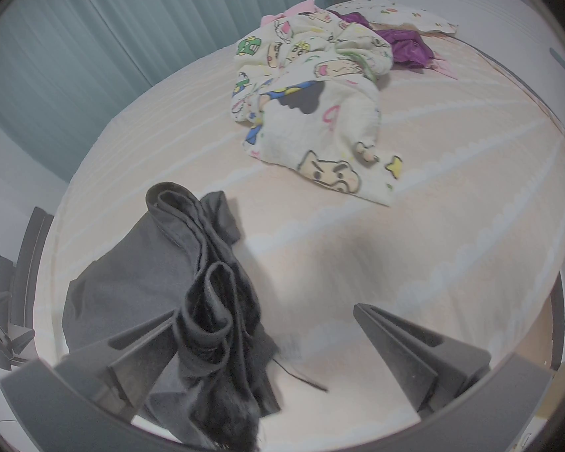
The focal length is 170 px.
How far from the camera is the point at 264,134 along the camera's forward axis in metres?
0.129

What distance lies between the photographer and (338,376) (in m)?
0.081

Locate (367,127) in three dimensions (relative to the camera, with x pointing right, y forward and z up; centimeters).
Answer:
(6.8, 11.8, 7.7)

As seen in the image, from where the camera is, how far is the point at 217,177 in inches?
6.68

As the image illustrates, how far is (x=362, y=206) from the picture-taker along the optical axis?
0.408ft

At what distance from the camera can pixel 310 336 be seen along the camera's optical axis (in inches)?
3.74

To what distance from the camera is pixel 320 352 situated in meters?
0.090

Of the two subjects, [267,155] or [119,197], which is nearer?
[267,155]

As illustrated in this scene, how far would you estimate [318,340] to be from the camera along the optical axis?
0.093 m

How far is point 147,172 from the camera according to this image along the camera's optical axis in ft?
0.713

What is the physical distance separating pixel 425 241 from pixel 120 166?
50.8 cm

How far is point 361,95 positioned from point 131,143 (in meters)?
0.493

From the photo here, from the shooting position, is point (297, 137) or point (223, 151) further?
point (223, 151)

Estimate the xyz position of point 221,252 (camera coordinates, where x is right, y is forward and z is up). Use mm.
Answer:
(-40, 108, -18)

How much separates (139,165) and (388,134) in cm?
37.6

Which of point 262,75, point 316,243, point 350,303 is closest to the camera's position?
point 350,303

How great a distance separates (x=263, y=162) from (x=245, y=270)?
10.4 centimetres

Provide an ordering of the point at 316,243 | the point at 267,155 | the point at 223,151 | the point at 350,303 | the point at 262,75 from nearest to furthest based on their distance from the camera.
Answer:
the point at 350,303 < the point at 316,243 < the point at 267,155 < the point at 223,151 < the point at 262,75

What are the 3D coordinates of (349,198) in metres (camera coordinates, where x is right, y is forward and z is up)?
(0.053, 0.129, 0.021)

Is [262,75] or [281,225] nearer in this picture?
[281,225]

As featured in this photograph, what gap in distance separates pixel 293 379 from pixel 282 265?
2.98 inches

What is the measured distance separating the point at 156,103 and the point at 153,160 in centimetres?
41.1

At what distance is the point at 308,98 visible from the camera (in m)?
0.112
